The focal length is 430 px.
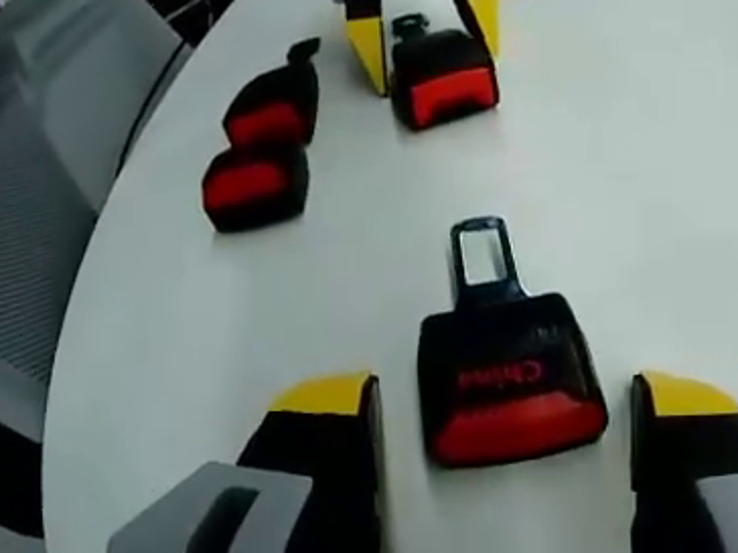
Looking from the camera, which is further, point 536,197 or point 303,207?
point 303,207

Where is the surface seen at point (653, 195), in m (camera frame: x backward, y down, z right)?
(-0.149, -0.031, 0.119)

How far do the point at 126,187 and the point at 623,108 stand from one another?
0.345 metres

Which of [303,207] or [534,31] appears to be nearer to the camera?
[303,207]

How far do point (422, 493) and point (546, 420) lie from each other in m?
0.049

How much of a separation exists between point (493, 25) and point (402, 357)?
20.0 cm

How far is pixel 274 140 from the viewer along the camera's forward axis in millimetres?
209

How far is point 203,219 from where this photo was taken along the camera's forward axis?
0.234 meters

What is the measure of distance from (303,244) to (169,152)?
180mm

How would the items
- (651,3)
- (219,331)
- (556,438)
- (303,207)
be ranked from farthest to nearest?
(651,3) > (303,207) > (219,331) > (556,438)

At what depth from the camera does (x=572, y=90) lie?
20.3 centimetres

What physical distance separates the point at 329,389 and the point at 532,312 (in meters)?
0.060

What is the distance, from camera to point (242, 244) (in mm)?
212

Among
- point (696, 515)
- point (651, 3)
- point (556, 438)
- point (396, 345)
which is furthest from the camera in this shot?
point (651, 3)

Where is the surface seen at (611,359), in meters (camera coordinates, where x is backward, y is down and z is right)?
(-0.123, 0.030, 0.076)

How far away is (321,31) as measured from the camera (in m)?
0.355

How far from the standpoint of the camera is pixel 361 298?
0.170m

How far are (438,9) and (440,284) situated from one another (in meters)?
0.280

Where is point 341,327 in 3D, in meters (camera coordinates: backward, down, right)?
(-0.166, 0.020, -0.011)

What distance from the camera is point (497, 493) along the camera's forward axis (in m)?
0.114

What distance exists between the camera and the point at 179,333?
0.628 feet

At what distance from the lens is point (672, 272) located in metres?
0.129

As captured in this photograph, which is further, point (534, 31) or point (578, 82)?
point (534, 31)
